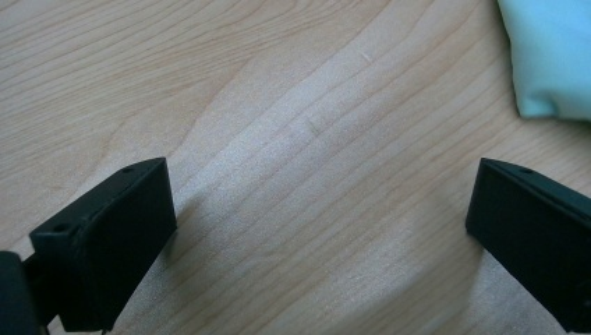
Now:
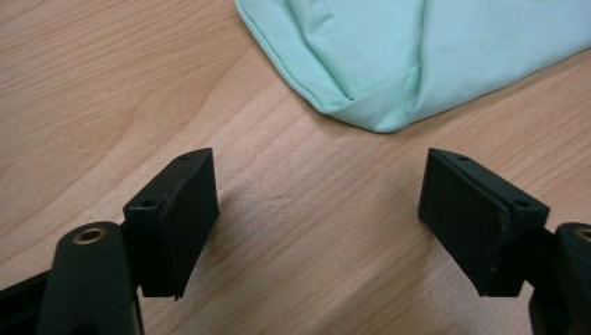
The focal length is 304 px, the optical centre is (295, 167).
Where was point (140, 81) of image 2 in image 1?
[119, 102]
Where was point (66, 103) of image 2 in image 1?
[34, 126]
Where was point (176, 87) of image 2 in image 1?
[159, 110]
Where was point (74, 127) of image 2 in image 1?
[42, 156]
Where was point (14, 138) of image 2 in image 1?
out of view
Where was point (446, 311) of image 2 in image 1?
out of view
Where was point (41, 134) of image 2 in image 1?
[3, 163]
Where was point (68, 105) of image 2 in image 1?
[37, 128]
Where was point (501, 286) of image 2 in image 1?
on the gripper
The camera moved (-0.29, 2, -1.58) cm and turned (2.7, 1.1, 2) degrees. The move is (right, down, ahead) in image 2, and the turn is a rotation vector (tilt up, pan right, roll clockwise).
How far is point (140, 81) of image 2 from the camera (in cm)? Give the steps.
In image 1: (119, 102)
Lens distortion: small
Without the rotation = (119, 102) rotated by (-2.7, -1.1, -2) degrees = (111, 122)
Disparity in y = 122 - 81 = 41 px
Pixels from centre = 122 - 167 = -45 px
Depth = (focal length · move down - pixels from centre · move ahead) / disparity = (304 · 2 - (-45) · (-1.58)) / 41 = (608 - 71.1) / 41 = 536.9 / 41 = 13.1 cm
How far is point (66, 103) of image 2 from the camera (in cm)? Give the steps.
In image 1: (34, 126)
Lens distortion: small
Without the rotation = (34, 126) rotated by (-2.7, -1.1, -2) degrees = (24, 149)
Disparity in y = 149 - 103 = 46 px
Pixels from centre = 149 - 167 = -18 px
Depth = (focal length · move down - pixels from centre · move ahead) / disparity = (304 · 2 - (-18) · (-1.58)) / 46 = (608 - 28.44) / 46 = 579.56 / 46 = 12.6 cm
